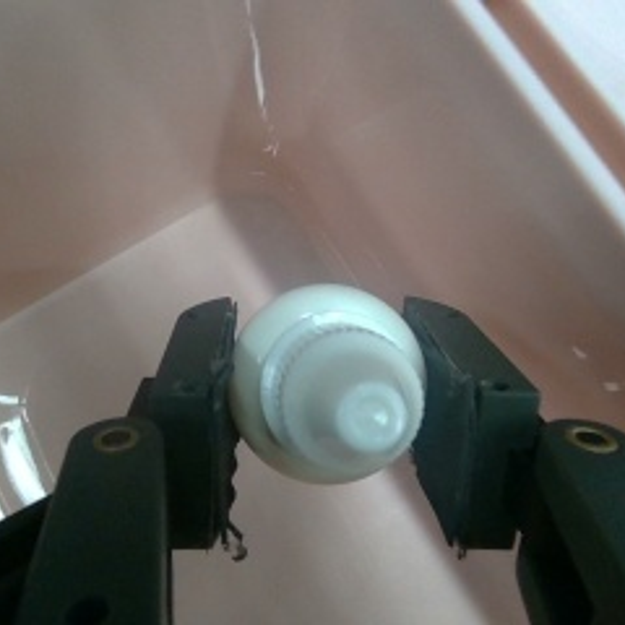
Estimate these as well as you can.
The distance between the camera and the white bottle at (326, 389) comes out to 7.7 cm.
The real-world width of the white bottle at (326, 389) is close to 2.7 cm.
